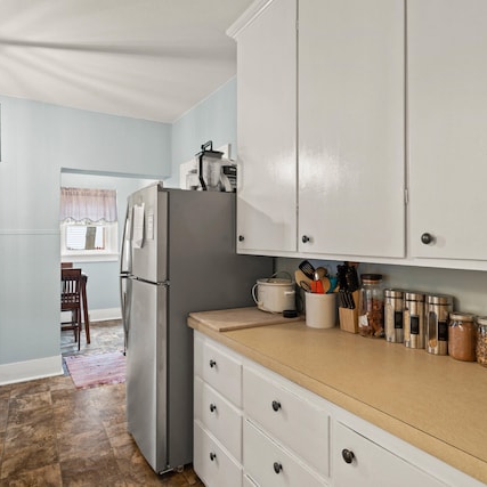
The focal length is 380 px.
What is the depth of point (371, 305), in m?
1.689
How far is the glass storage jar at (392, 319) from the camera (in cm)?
158.3
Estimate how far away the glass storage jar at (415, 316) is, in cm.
149.6
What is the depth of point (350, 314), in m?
1.773
